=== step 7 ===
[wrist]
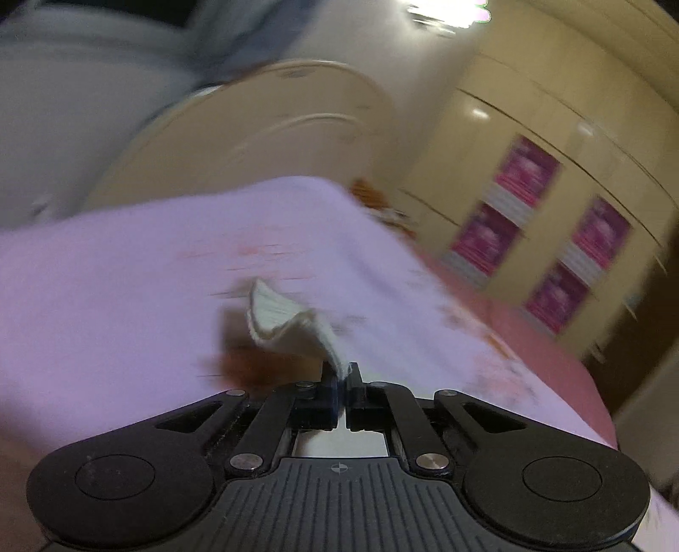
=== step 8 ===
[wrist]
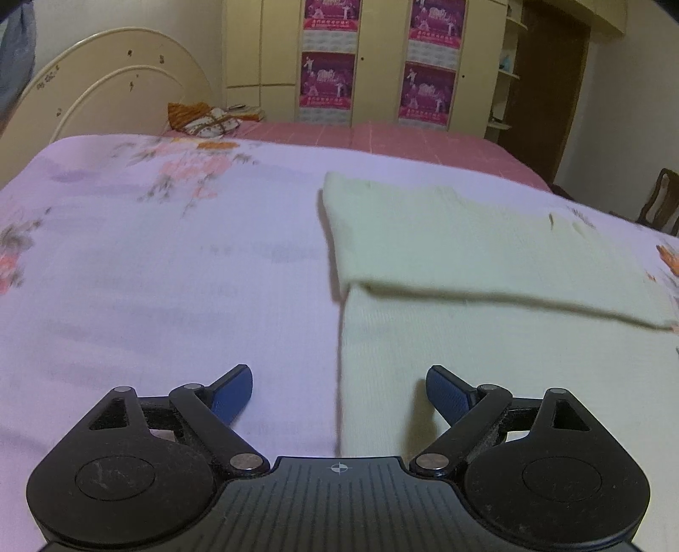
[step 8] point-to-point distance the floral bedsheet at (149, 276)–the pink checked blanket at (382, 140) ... 1.39 m
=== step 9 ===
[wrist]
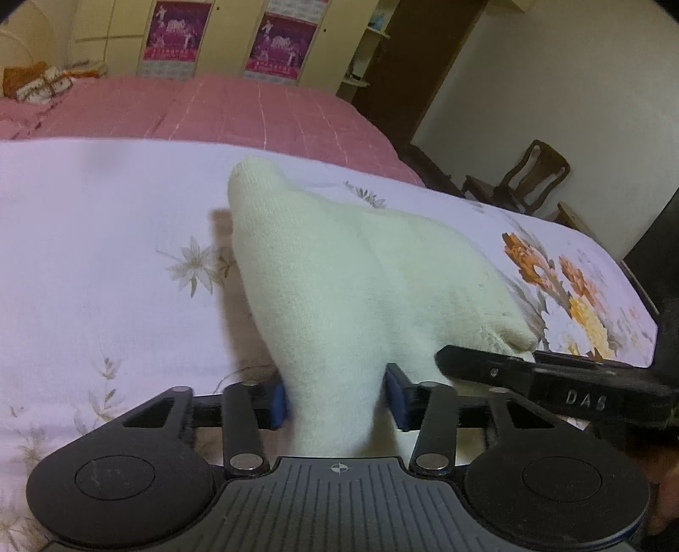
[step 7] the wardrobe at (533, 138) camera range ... 1.79 m
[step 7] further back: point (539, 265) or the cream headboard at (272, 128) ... Point (539, 265)
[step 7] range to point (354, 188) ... 1.59 m
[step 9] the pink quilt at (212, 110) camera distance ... 0.94 m
